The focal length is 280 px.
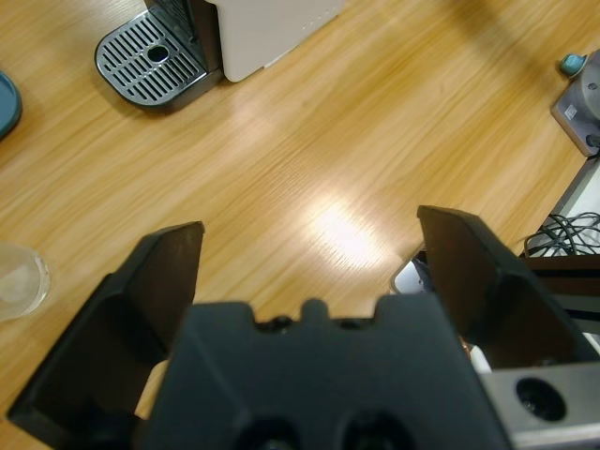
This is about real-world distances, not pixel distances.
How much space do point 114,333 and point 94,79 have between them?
0.311 meters

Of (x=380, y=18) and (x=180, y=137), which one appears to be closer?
(x=180, y=137)

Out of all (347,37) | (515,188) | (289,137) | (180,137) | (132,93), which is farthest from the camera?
(515,188)

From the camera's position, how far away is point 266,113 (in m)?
0.305

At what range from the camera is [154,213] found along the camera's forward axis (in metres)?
0.270

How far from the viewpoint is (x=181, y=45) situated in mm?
263

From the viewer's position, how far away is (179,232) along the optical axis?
0.101 m

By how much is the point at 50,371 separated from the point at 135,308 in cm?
2.3

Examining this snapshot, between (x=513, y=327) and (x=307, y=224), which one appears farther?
(x=307, y=224)

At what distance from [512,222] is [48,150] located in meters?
0.526

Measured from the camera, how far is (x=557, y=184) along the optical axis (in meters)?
0.388

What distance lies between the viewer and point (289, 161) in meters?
0.305

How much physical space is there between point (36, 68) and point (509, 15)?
608mm

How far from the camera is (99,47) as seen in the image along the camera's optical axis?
24.9 centimetres

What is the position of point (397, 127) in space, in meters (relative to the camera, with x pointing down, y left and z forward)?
(-0.140, -0.111, 0.339)

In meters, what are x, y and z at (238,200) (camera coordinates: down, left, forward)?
(-0.045, 0.070, 0.289)

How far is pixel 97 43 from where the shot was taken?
9.82 inches
